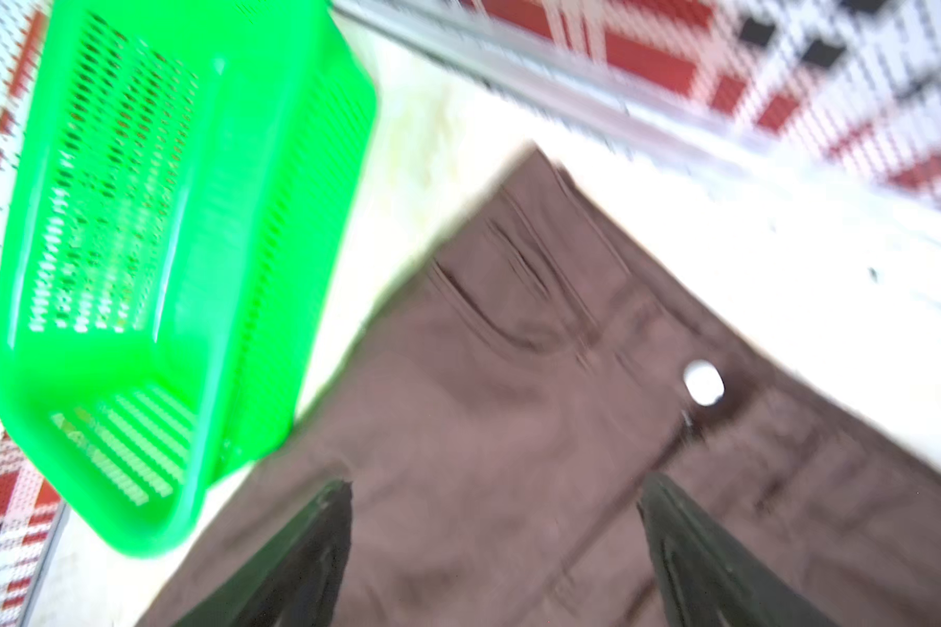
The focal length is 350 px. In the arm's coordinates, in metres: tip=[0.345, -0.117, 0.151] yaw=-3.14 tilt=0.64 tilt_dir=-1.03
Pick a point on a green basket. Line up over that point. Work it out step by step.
Green basket: at (204, 107)
Going straight down, the gripper lands at: (571, 414)
Gap right in the image ≈ -0.345 m
Gap up in the image ≈ 0.249 m
Image right, in the arm's axes = (cos(yaw), sin(yaw)) = (cos(-3.14), sin(-3.14)) = (-1.000, -0.002)
Image up, in the arm's axes = (-sin(yaw), cos(yaw)) = (0.002, -1.000)
Move = gap right · image right + gap up · image up = -0.345 · (-1.000, -0.002) + 0.249 · (0.002, -1.000) = (0.345, -0.248) m
Target = tip + move = (0.345, -0.117) + (0.345, -0.248) = (0.690, -0.365) m
Distance to move = √(0.345² + (-0.248)²) = 0.425 m
Lined up before moving (within 0.02 m)? 0.425 ≥ 0.02, so no
